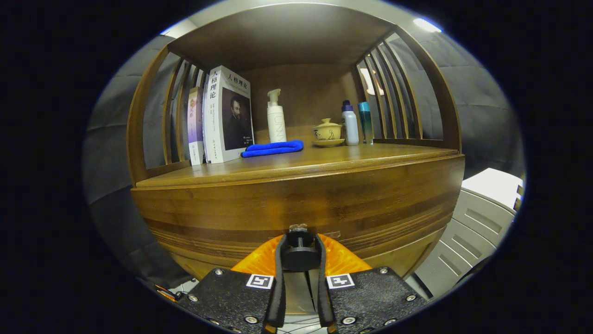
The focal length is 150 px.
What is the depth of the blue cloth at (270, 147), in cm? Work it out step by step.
Actual size ≈ 13.7 cm
Opposite edges: (243, 151), (303, 144)
Size in pixels = √((303 - 243)² + (151 - 144)²) = 60 px
Depth = focal length · actual size / size in pixels = 150 · 13.7 / 60 = 34.2 cm
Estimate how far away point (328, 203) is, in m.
0.141
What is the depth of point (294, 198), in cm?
13.9
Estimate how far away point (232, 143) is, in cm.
30.6
